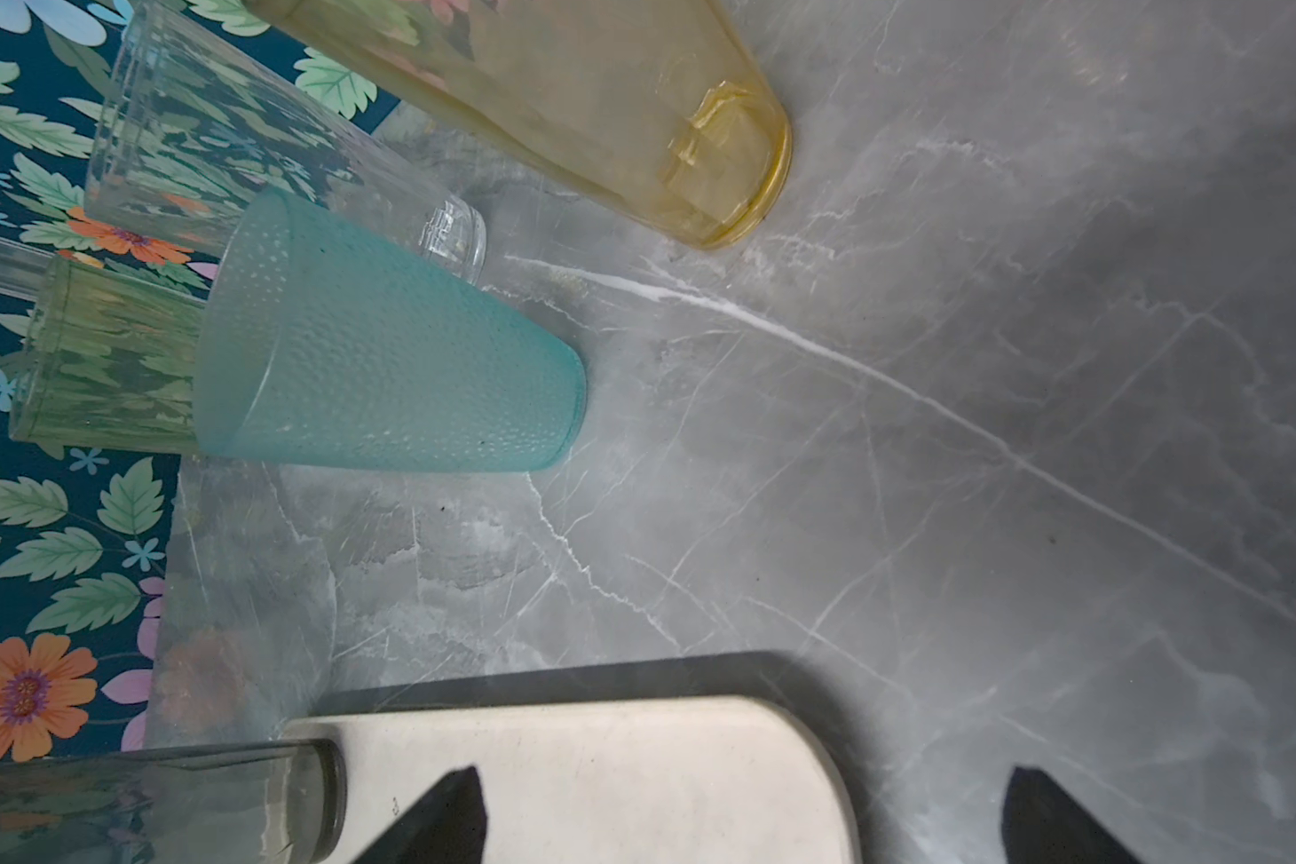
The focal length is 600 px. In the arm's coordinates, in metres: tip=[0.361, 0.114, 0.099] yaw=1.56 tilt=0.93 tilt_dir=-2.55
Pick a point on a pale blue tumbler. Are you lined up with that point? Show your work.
Pale blue tumbler: pixel (365, 363)
Spot straight below the gripper: (919, 727)
Offset right in the picture ≈ -0.126 m
Offset up in the picture ≈ 0.098 m
Picture right, in the arm's axes = (cos(yaw), sin(yaw)) = (cos(1.56), sin(1.56)) = (0.011, 1.000)
Picture up, in the arm's axes = (-sin(yaw), cos(yaw)) = (-1.000, 0.011)
Move = offset right × picture right + offset up × picture up = -0.126 × (0.011, 1.000) + 0.098 × (-1.000, 0.011) = (-0.099, -0.125) m
Goal = tip + move = (0.361, 0.114) + (-0.099, -0.125) = (0.262, -0.011) m
Distance to move = √((-0.099)² + (-0.125)²) = 0.159 m
Lined up (within 0.02 m)? 0.159 ≥ 0.02, so no
